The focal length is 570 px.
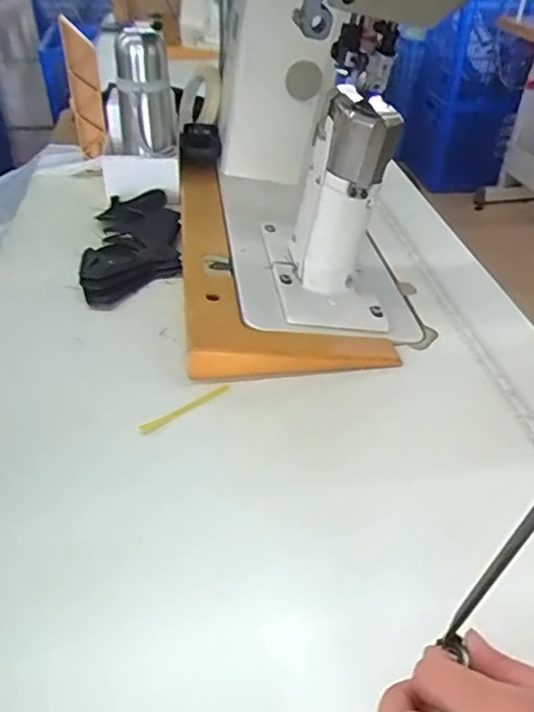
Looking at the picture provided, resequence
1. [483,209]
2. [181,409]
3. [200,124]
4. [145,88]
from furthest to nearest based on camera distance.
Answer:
1. [483,209]
2. [200,124]
3. [145,88]
4. [181,409]

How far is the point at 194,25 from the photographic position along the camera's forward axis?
172.2cm

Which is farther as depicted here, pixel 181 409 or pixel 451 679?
pixel 181 409

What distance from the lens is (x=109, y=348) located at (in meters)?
0.50

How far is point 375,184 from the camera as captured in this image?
0.50 meters

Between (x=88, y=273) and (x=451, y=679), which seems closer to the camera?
(x=451, y=679)

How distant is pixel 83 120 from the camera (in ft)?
2.59

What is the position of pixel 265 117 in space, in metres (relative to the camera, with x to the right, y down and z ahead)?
(-0.002, -0.308, 0.735)

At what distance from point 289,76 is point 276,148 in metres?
0.09

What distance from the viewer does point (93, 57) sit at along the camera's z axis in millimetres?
828

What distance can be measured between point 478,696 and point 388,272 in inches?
17.47

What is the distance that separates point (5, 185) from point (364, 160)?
0.70 meters

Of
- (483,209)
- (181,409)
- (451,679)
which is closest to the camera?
(451,679)

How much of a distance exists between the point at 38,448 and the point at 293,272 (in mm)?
292

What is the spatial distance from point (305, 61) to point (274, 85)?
4.9 centimetres

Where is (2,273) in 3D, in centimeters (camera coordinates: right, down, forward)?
(-28.2, -8.7, 60.6)

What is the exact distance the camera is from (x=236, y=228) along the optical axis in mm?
652

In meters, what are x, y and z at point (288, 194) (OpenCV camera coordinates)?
(0.029, -0.216, 0.764)

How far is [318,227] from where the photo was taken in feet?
1.78

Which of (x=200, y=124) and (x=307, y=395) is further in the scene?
(x=200, y=124)

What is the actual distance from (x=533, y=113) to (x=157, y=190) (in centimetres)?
226.7

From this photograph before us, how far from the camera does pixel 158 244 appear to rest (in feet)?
2.07

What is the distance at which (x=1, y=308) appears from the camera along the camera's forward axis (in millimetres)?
544
